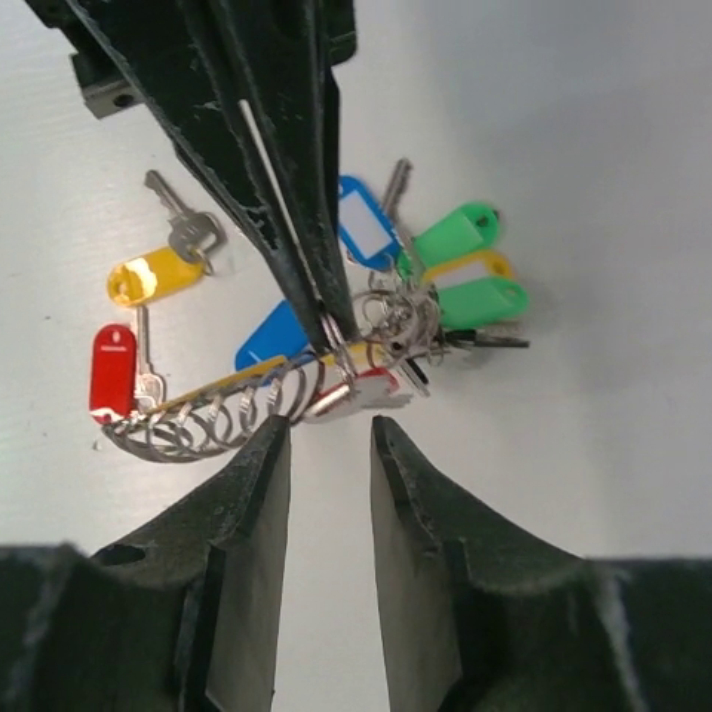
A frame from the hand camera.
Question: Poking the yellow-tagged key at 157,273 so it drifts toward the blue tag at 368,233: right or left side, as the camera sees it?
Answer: left

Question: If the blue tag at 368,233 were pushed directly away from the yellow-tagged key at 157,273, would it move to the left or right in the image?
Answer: right

